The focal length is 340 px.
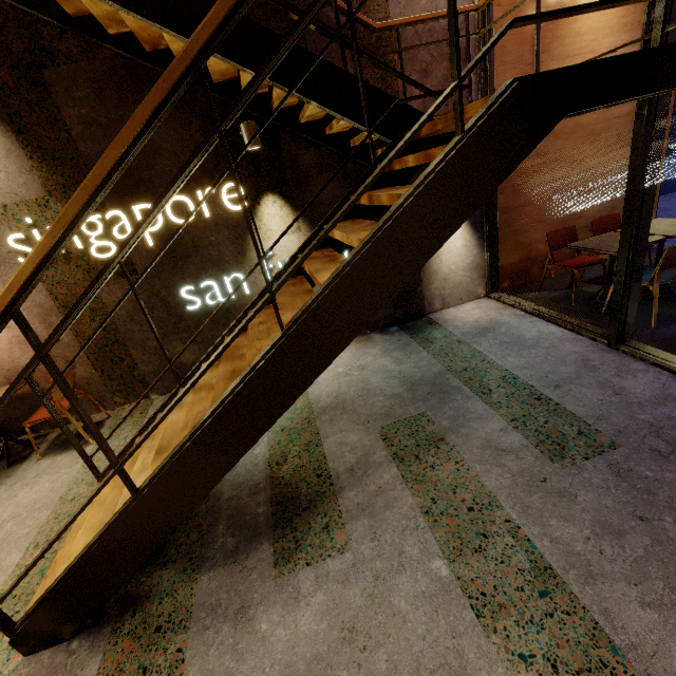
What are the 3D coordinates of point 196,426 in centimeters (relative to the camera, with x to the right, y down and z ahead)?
(-72, 45, 172)

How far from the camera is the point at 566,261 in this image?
14.8ft

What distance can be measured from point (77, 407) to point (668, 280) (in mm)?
5017

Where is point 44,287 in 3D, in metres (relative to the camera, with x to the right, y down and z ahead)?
(-3.33, -0.57, 3.84)

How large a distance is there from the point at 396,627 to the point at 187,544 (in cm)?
155

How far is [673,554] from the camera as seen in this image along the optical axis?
5.70 feet

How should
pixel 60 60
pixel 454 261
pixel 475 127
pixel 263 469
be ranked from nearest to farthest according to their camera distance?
1. pixel 475 127
2. pixel 263 469
3. pixel 60 60
4. pixel 454 261

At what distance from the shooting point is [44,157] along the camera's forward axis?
135 inches

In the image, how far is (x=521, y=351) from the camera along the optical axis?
367cm

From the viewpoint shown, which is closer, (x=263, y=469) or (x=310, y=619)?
(x=310, y=619)

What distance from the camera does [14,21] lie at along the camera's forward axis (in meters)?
3.03

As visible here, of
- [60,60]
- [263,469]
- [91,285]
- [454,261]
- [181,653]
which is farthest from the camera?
[454,261]

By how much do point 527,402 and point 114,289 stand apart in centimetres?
457

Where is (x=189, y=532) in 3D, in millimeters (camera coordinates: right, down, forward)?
(-1102, 1447, 2510)

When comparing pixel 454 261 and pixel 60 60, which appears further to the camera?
pixel 454 261

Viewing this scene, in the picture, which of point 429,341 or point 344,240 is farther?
point 429,341

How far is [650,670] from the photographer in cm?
140

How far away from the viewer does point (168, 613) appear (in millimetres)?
2027

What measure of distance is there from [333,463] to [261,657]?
1.29m

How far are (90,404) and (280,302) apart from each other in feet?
12.6

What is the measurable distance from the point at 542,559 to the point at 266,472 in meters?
2.02

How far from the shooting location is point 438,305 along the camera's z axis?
5.06 metres

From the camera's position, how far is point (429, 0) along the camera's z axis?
3.65 meters
